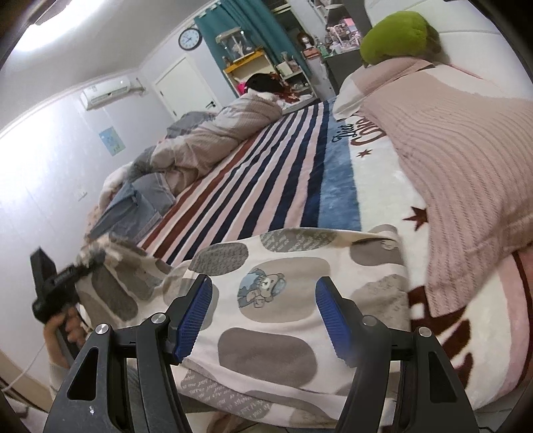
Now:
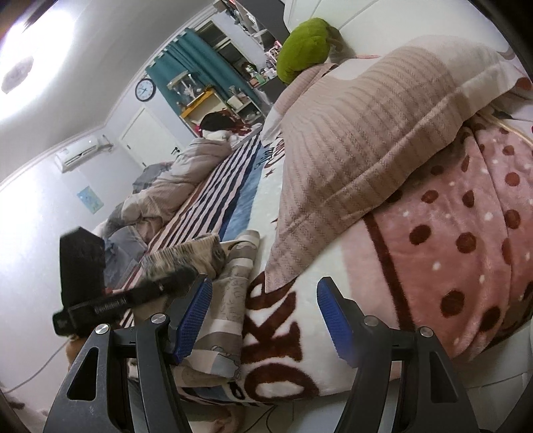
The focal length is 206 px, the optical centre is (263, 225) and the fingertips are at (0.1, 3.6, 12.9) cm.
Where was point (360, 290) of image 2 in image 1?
[514, 324]
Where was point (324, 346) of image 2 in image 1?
[487, 374]
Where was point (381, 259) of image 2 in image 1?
[526, 298]
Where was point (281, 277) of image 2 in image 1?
[452, 301]
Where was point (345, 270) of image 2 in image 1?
[506, 303]
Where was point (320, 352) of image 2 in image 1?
[483, 379]
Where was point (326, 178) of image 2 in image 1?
[510, 207]
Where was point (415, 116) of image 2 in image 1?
out of view
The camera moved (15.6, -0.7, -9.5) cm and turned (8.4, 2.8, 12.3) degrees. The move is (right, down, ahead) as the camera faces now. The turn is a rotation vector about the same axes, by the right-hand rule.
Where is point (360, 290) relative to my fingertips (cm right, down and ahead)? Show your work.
In image 1: (514, 324)
Lens distortion: too large to triangulate
Depth by eye ~ 14.1 cm
Right of the camera ~ 7.5 cm
Down from the camera ~ 5.0 cm
From the fingertips = (right, down, depth) - fingertips = (7.5, 5.0, 14.1) - (0.1, 3.6, 12.9) = (7.4, 1.4, 1.2) cm
Is that point where the fingertips would close? no
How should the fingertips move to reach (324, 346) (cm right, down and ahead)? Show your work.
In image 1: (487, 374)
Lens distortion: too large to triangulate
Depth by eye ~ 13.5 cm
Right of the camera ~ 4.7 cm
Down from the camera ~ 9.4 cm
From the fingertips = (right, down, depth) - fingertips = (4.7, 9.4, 13.5) - (0.1, 3.6, 12.9) = (4.6, 5.8, 0.6) cm
Is that point where the fingertips would close? no
